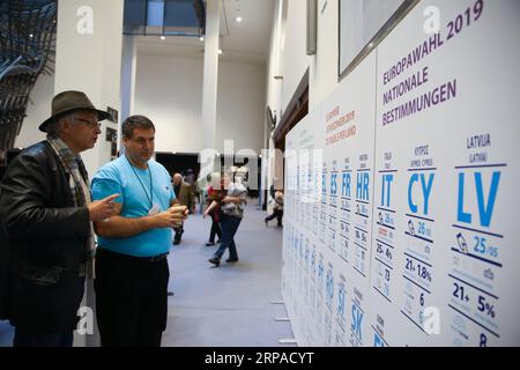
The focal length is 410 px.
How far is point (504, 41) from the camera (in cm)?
103.8
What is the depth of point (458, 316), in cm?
115.6
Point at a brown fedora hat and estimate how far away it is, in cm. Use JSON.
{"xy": [71, 106], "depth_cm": 199.1}
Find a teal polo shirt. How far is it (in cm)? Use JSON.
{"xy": [135, 204], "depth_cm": 216.4}
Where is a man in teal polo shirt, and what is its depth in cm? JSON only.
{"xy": [134, 241], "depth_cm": 213.9}
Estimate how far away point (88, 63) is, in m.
3.016
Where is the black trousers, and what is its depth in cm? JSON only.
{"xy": [131, 298], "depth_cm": 216.8}
